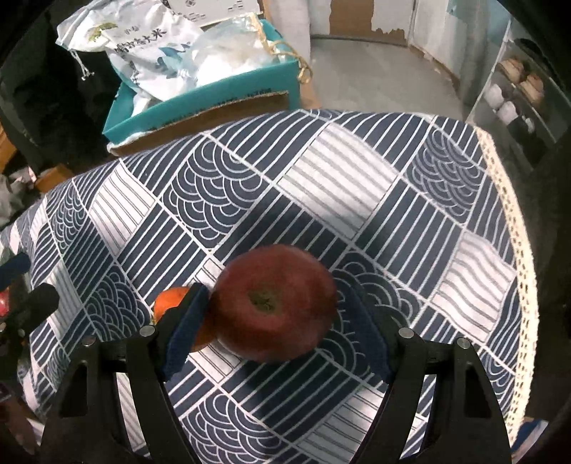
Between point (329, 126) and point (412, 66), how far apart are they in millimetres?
1296

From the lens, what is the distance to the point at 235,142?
17.0 cm

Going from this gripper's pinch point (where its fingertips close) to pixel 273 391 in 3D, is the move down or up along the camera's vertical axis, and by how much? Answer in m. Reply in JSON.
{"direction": "down", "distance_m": 0.075}

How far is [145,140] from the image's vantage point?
0.308 meters

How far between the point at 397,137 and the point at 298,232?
0.118m

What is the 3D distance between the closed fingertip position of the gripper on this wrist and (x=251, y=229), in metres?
0.054

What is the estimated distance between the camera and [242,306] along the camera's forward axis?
0.295 ft

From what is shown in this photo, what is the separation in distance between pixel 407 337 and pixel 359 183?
0.122 metres

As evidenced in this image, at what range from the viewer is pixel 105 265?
167 mm

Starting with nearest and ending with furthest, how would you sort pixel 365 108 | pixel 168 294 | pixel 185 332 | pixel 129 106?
pixel 185 332, pixel 168 294, pixel 129 106, pixel 365 108

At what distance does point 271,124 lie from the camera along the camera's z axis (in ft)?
0.557

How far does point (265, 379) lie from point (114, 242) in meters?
0.182

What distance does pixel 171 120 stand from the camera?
29.3cm

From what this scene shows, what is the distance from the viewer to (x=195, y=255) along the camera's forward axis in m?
0.162

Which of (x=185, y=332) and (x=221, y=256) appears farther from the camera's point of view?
(x=221, y=256)

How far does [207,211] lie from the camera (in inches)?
6.66

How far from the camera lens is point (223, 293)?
0.097 meters

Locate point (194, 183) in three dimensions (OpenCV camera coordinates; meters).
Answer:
(-0.068, -0.039, 0.172)

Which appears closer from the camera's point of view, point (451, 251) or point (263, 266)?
point (263, 266)

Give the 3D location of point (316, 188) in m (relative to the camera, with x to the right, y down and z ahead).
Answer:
(0.030, -0.032, 0.162)

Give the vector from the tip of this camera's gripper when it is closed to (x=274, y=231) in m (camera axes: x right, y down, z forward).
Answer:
(-0.002, -0.036, 0.031)

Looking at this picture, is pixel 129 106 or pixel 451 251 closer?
pixel 451 251

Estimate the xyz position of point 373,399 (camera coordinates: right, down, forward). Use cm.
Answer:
(6.8, 11.8, 11.0)

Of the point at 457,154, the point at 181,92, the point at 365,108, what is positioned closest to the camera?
the point at 457,154

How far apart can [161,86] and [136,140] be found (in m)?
0.110

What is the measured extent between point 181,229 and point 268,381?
5.30 inches

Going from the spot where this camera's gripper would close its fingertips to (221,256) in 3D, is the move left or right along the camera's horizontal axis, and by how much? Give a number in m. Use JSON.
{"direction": "left", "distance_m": 0.042}
